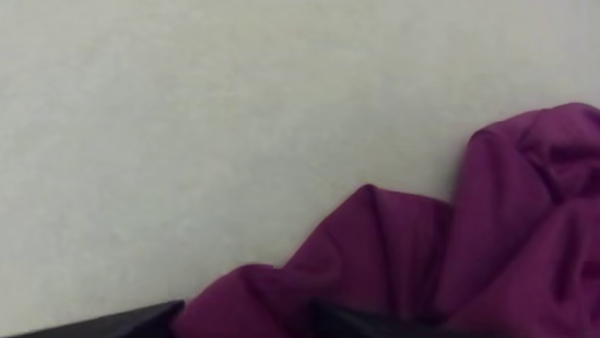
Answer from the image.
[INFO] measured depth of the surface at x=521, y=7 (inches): 8.3
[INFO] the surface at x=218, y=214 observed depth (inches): 4.8
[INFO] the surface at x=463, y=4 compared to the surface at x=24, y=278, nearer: surface at x=24, y=278
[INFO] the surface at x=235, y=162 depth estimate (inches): 5.1
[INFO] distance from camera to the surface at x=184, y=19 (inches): 5.8
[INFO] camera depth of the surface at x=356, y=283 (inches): 4.6
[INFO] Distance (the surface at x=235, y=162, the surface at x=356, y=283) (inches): 2.3
